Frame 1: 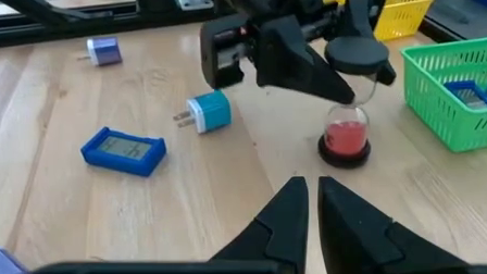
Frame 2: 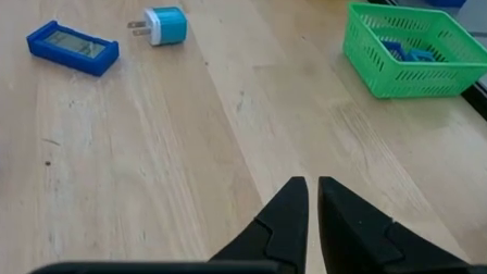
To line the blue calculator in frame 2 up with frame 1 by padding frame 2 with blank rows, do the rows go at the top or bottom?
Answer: top
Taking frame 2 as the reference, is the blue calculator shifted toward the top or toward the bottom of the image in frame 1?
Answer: toward the bottom
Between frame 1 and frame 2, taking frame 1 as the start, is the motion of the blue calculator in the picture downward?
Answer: no
